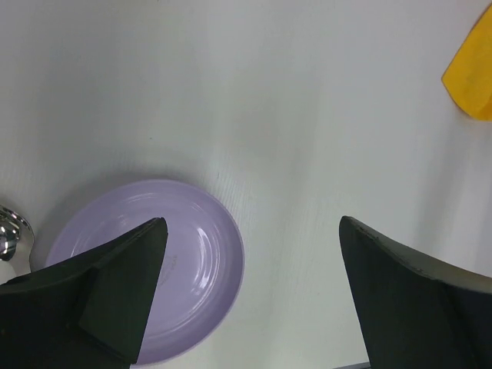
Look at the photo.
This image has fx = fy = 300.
- quick one: does the plate at 201,277 move right or left to get to the silver spoon at 16,231?
= left
- Does pushing the gripper 9.3 cm ahead make its fingertips overshoot the plate at 201,277? (yes/no)
= yes
